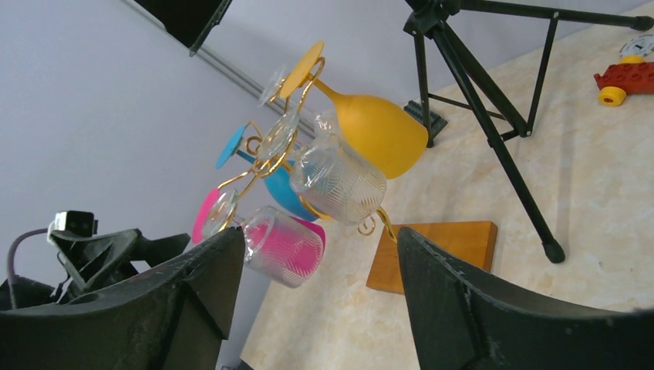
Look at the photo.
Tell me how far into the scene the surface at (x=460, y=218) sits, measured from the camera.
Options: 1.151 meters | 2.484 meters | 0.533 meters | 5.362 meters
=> 0.533 meters
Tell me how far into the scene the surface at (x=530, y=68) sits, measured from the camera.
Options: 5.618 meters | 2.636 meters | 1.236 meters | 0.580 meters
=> 0.580 meters
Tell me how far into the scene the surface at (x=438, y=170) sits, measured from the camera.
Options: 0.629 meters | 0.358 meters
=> 0.629 meters
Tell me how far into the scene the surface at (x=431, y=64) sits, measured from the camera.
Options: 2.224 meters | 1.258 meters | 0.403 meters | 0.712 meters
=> 0.712 meters
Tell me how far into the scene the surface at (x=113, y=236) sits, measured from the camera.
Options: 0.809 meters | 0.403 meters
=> 0.403 meters
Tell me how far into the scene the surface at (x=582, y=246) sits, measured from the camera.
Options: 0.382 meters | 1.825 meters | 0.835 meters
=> 0.382 meters
